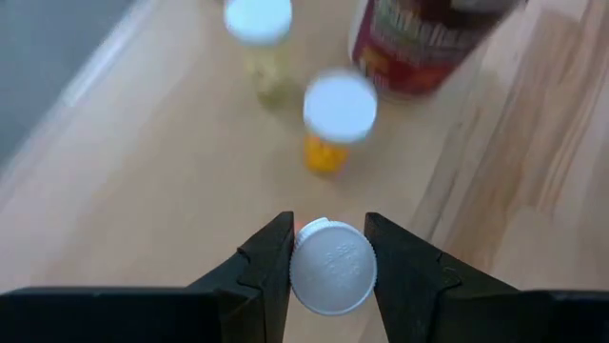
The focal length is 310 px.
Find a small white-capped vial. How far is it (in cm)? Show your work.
Position in the image: (331, 265)
Opposite edges: (322, 315), (344, 223)
Span in the image = √((344 − 322)² + (315 − 223)²) = 95 px
True span ≈ 2.4 cm
Distance from the camera = focal length × true span / span in the image = 310 × 2.4 / 95 = 7.8 cm
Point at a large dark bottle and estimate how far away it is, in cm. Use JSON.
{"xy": [424, 43], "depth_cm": 12.2}
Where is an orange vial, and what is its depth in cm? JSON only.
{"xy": [335, 120], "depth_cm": 9.9}
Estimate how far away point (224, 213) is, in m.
0.150
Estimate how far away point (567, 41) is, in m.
0.226
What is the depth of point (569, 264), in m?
0.193
